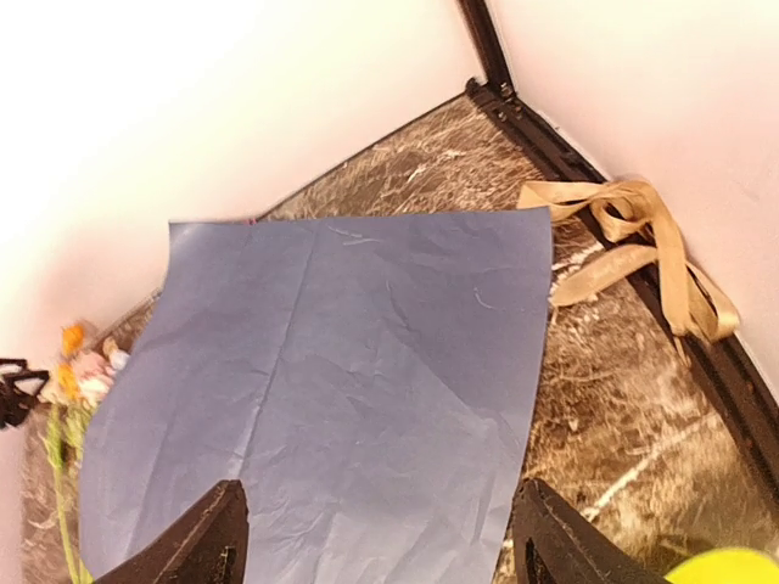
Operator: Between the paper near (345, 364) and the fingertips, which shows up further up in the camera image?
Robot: The paper near (345, 364) is further up in the camera image.
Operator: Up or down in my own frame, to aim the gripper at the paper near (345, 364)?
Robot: You'd move down.
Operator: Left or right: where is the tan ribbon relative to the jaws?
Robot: Confirmed: right.
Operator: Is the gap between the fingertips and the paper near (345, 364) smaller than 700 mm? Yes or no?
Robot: yes
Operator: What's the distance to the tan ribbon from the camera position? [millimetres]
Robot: Somewhere near 279 mm.
